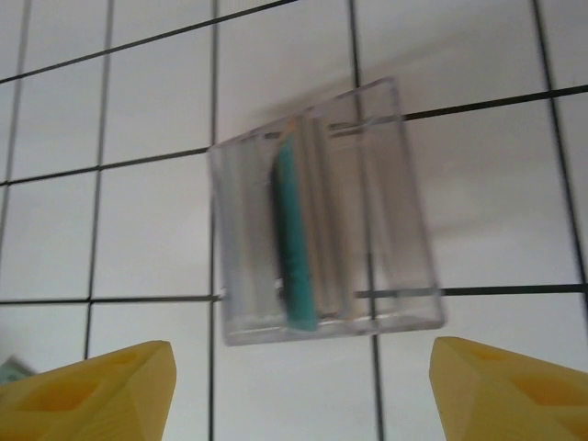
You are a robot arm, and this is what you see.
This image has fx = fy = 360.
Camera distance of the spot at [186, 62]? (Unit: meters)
0.266
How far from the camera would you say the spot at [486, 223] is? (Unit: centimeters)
18.8
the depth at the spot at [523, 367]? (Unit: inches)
2.8
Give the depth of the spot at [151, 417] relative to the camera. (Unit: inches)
3.2
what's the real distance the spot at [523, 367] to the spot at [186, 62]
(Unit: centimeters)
27.4
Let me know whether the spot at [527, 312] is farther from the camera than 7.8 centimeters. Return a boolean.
true
